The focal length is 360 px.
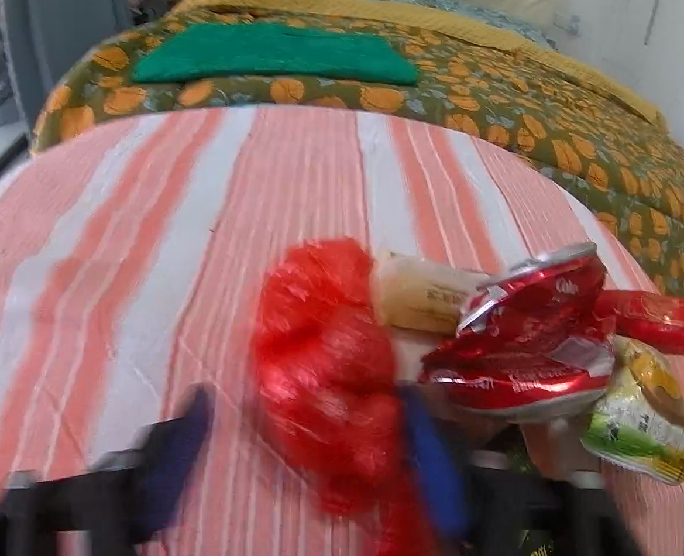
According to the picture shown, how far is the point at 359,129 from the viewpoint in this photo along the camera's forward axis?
0.274m

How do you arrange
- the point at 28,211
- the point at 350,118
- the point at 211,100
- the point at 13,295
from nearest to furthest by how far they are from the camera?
the point at 13,295 < the point at 28,211 < the point at 350,118 < the point at 211,100

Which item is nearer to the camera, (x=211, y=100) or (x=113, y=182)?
(x=113, y=182)

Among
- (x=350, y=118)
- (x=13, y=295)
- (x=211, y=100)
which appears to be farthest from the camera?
(x=211, y=100)

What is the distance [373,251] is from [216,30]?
0.499 meters

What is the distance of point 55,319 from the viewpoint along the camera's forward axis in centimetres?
12.7

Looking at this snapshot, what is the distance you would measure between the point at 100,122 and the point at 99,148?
9.9 centimetres

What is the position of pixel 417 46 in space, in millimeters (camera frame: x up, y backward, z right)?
(425, -550, 148)

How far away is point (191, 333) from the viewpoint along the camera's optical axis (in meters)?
0.138

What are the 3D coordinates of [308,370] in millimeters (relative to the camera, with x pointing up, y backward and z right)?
(-27, -101, -9)

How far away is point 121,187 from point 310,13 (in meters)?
0.805

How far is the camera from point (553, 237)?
22.8 cm

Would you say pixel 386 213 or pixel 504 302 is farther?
pixel 386 213

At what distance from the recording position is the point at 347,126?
273 millimetres

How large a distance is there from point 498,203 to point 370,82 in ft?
0.710

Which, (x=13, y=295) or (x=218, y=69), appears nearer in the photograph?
(x=13, y=295)

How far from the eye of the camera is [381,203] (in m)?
0.213

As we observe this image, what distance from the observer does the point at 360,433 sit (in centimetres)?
9.4

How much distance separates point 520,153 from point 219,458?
392 millimetres

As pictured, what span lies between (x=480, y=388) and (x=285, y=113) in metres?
0.261

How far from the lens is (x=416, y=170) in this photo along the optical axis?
9.63 inches

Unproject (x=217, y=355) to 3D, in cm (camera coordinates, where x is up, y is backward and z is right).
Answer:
(-3.0, -13.4, -4.9)

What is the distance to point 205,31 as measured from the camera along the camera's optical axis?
0.429 m
